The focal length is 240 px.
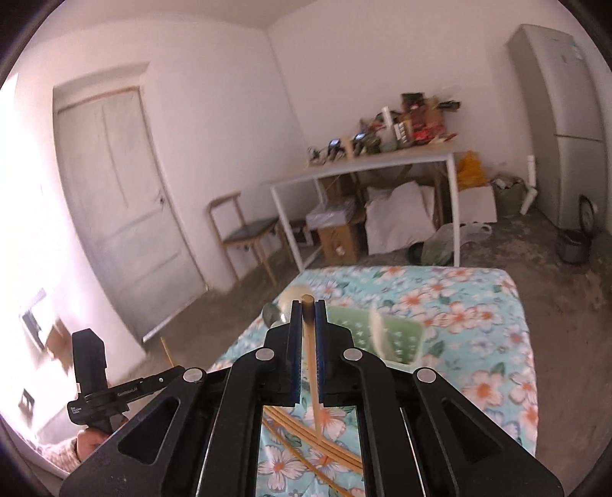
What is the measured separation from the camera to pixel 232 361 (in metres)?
0.40

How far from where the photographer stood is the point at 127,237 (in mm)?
1325

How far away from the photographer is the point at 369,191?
169.4 centimetres

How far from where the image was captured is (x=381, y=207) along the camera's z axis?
1533 millimetres

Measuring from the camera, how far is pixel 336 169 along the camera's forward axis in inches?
47.00

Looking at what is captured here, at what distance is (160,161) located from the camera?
1.39 meters

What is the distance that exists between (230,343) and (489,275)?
48.78 inches

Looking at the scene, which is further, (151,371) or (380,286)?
(151,371)

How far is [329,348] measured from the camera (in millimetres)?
85

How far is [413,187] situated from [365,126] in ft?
2.39

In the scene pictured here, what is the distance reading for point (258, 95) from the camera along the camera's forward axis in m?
2.00

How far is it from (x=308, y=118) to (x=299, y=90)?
363mm

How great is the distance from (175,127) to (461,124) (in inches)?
93.45

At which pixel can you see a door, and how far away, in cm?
(118, 199), 123.7 cm

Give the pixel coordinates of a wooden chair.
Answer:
(244, 229)

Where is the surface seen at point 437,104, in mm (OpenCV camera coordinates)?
(1028, -1206, 1453)

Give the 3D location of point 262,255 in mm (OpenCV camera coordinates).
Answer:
(-335, 27, 1551)

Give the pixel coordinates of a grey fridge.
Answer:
(565, 114)

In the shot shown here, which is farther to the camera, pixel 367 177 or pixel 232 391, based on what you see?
pixel 367 177

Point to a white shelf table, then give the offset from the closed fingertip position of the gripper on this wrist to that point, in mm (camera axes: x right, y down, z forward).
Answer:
(363, 168), offset (257, -453, 978)

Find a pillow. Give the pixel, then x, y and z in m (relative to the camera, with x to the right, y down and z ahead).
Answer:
[397,218], at (0.594, -0.232, 1.547)

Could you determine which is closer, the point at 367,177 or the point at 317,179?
the point at 317,179
